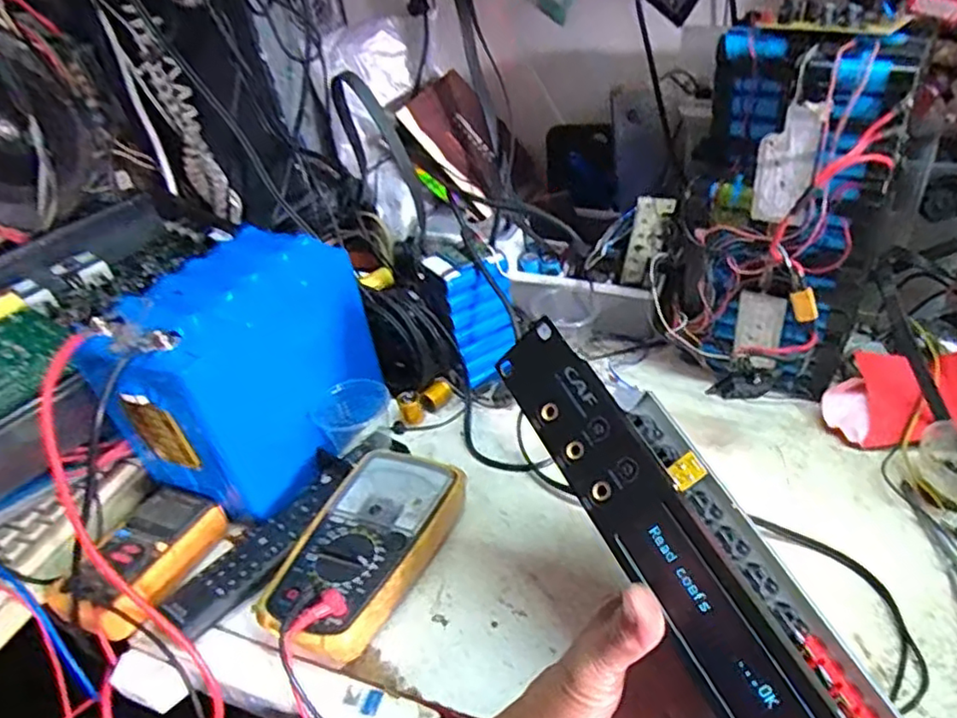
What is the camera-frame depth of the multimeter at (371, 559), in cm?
47.0
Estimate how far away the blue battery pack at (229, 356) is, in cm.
52.3
